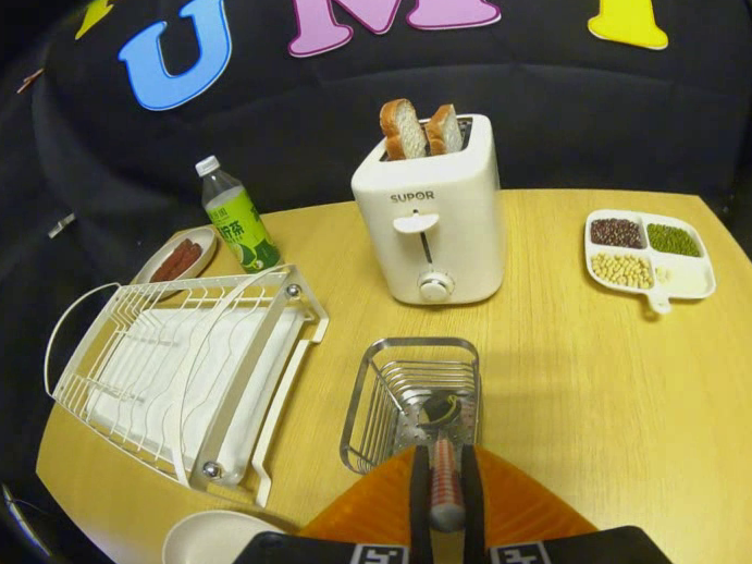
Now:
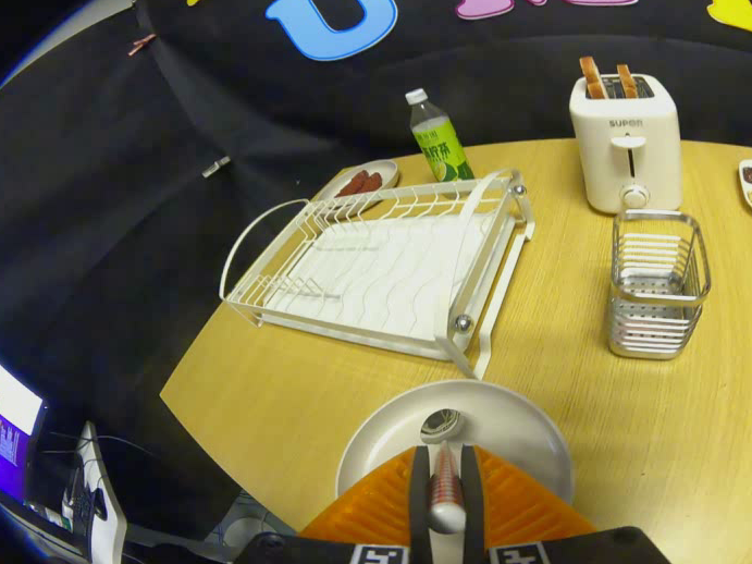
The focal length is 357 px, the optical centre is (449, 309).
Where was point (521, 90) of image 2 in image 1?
[348, 140]
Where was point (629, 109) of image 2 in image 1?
[426, 174]
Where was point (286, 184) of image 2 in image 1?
[128, 244]
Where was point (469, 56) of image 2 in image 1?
[296, 101]
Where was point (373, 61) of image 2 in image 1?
[202, 110]
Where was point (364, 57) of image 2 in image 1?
[191, 106]
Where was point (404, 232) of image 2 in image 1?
[199, 325]
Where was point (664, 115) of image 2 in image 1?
[470, 177]
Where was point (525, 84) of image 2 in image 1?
[351, 132]
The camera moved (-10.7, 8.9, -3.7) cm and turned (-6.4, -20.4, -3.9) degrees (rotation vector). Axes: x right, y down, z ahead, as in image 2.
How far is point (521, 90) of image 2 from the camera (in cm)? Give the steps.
In image 1: (348, 140)
Lens distortion: too large to triangulate
Depth ≈ 57.7 cm
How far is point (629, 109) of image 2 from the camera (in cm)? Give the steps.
In image 1: (426, 174)
Lens distortion: too large to triangulate
Depth ≈ 28.1 cm
